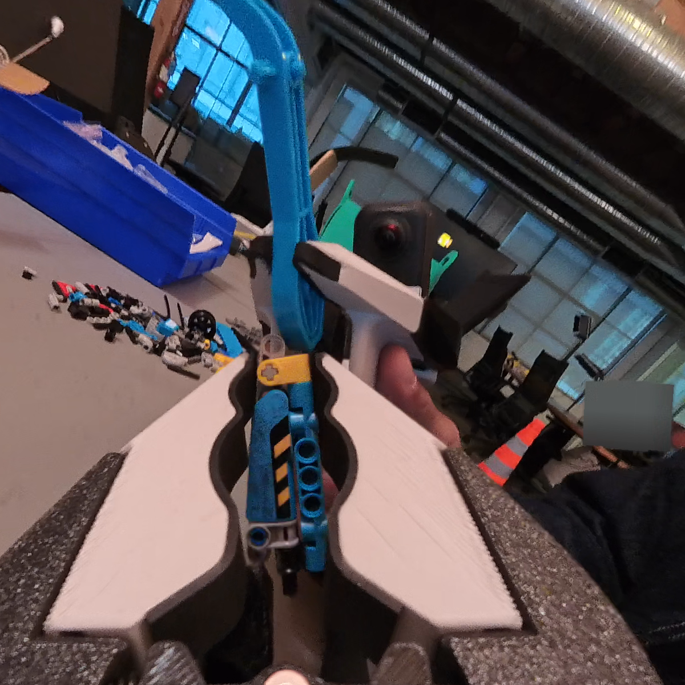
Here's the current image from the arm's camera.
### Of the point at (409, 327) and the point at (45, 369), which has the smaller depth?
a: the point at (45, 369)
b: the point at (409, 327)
b

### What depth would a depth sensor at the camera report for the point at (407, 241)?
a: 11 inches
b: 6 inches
a

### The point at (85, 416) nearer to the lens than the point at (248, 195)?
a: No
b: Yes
b

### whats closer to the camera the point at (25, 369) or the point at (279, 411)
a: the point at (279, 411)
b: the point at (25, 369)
a

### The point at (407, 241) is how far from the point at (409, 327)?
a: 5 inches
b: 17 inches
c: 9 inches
a

